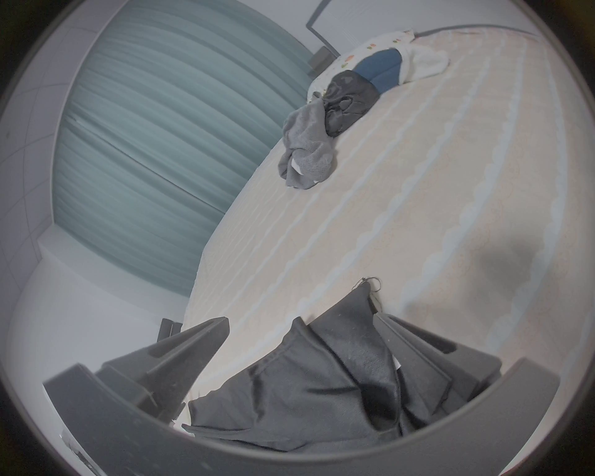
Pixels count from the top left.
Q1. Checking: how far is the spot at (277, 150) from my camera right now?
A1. 34.1 in

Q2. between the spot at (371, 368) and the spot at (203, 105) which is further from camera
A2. The spot at (203, 105)

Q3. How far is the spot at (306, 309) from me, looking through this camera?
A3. 7.7 in

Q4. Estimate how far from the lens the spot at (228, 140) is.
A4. 46.0 in

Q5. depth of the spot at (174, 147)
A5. 41.5 in

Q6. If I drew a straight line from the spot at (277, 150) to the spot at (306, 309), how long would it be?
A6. 35.8 in

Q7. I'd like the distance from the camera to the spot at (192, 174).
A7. 48.6 in

